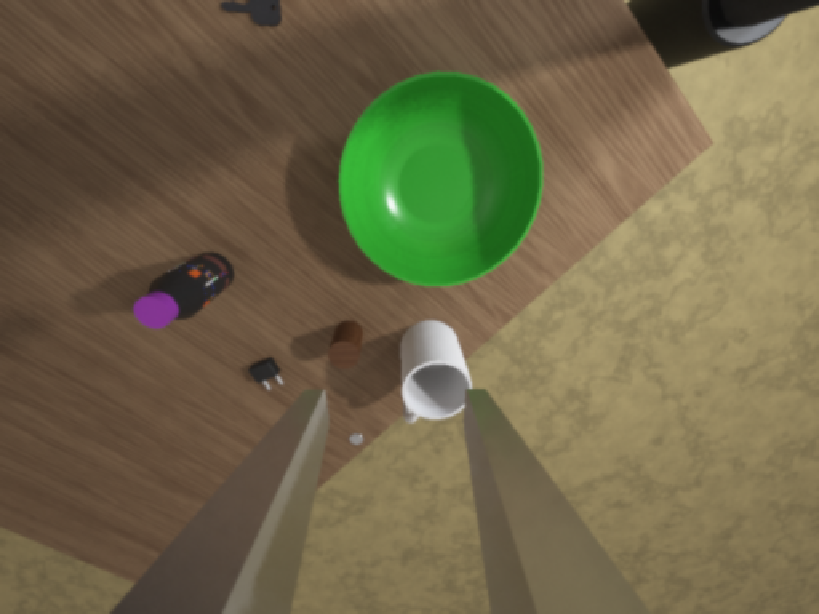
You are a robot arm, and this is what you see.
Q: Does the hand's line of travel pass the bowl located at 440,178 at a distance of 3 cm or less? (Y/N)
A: N.
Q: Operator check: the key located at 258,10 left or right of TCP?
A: Left.
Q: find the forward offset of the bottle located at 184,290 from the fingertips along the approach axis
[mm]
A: 224 mm.
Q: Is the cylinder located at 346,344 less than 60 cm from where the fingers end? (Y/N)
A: Y.
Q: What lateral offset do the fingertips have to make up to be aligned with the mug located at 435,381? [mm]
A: 39 mm to the right.
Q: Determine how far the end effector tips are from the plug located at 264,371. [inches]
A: 15.6 in.
